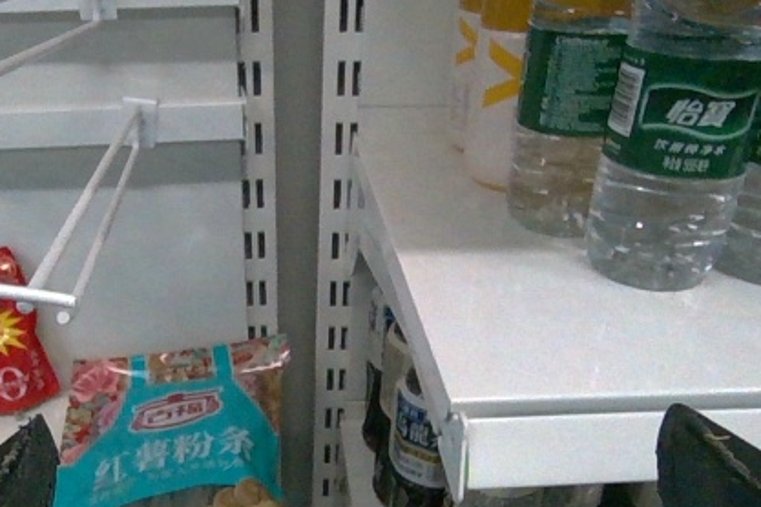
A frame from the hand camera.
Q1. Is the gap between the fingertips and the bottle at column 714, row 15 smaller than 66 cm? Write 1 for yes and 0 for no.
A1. 1

